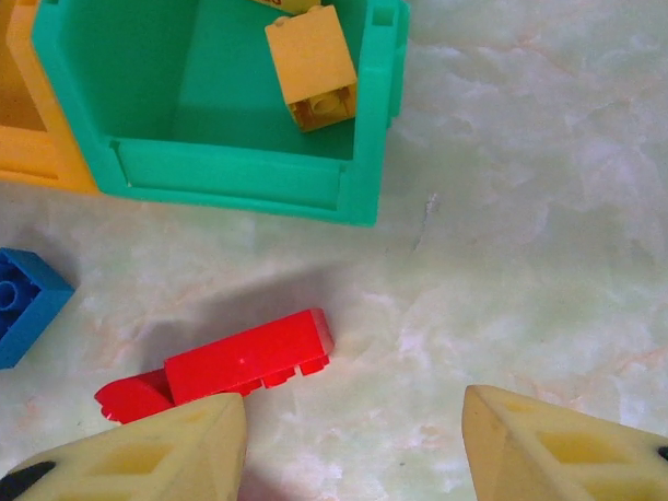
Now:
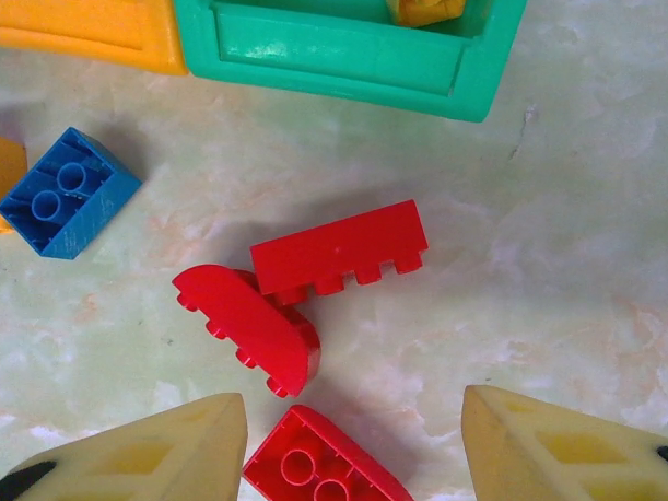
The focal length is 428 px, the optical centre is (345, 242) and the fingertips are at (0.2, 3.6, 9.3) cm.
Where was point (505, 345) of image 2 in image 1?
[417, 430]
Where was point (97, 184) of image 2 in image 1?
[28, 301]
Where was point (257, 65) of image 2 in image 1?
[163, 188]
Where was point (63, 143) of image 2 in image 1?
out of view
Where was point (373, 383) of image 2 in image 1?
[295, 472]
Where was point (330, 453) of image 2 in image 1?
out of view
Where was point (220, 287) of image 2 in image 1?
[137, 401]
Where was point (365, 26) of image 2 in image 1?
[251, 153]
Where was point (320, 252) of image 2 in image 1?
[227, 363]
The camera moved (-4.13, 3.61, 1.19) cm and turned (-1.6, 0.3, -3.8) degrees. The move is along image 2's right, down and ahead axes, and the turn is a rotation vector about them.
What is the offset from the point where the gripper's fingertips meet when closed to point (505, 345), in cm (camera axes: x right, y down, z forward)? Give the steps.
In image 1: (417, 430)
Lens distortion: small
Corrected for the turn = (417, 430) rotated by (1.6, -0.3, 3.8) degrees = (402, 420)
Disparity in x = 402 - 505 = -103 px
Pixels from centre = 402 - 345 = 57 px
Depth = (focal length × move right - pixels from centre × move ahead) / disparity = (428 × (-4.13) - 57 × 1.19) / (-103) = (-1767.64 - 67.83) / (-103) = -1835.47 / (-103) = 17.8 cm
Right of the camera = (x - centre x) × depth / focal length = (505 - 345) × 17.8 / 428 = 6.7 cm
Down from the camera = (y - centre y) × depth / focal length = (345 - 242) × 17.8 / 428 = 4.3 cm
From the fingertips = (right, down, depth) - fingertips = (6.7, 4.3, 17.8) - (0.2, 3.6, 9.3) = (6.5, 0.7, 8.5) cm
Is that point where the fingertips would close? no
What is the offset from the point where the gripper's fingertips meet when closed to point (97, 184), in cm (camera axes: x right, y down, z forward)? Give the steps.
In image 1: (28, 301)
Lens distortion: small
Corrected for the turn = (28, 301) rotated by (1.6, -0.3, 3.8) degrees = (23, 268)
Disparity in y = 268 - 184 = 84 px
Pixels from centre = 268 - 242 = 26 px
Depth = (focal length × move down - pixels from centre × move ahead) / disparity = (428 × 3.61 - 26 × 1.19) / 84 = (1545.08 - 30.94) / 84 = 1514.14 / 84 = 18.0 cm
Right of the camera = (x - centre x) × depth / focal length = (97 - 345) × 18.0 / 428 = -10.4 cm
Down from the camera = (y - centre y) × depth / focal length = (184 - 242) × 18.0 / 428 = -2.4 cm
From the fingertips = (right, down, depth) - fingertips = (-10.4, -2.4, 18.0) - (0.2, 3.6, 9.3) = (-10.6, -6.0, 8.7) cm
Is that point where the fingertips would close? no
